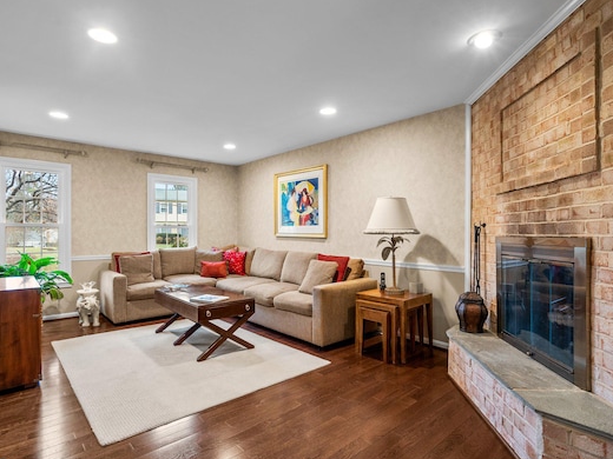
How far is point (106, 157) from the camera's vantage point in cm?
520

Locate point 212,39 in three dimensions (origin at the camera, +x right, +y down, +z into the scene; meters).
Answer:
(-0.60, -1.22, 2.36)

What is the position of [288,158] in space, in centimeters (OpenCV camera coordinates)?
(-28, -108, 560)

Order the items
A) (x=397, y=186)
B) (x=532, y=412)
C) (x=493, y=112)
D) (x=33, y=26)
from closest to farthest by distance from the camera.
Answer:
(x=532, y=412) → (x=33, y=26) → (x=493, y=112) → (x=397, y=186)

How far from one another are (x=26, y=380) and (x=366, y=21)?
3.42m

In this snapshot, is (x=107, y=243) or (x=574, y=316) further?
(x=107, y=243)

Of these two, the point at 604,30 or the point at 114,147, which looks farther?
the point at 114,147

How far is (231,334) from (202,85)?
90.1 inches

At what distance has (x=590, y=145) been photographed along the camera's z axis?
1.89m

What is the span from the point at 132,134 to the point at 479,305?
4310mm

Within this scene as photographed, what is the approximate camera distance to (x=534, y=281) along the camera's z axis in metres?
2.38

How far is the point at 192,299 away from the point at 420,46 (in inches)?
113

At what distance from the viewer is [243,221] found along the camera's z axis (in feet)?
21.6

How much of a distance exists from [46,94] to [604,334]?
439 centimetres

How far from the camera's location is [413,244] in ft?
13.0

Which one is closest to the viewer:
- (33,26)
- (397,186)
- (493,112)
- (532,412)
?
(532,412)

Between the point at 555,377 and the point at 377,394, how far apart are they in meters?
1.12

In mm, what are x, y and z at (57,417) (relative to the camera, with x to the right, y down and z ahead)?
(-1588, 1198, 2299)

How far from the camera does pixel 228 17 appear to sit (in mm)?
2126

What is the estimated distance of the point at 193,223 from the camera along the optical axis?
617cm

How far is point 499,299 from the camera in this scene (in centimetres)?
280

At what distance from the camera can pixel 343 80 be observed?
302cm

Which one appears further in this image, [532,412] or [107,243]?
[107,243]
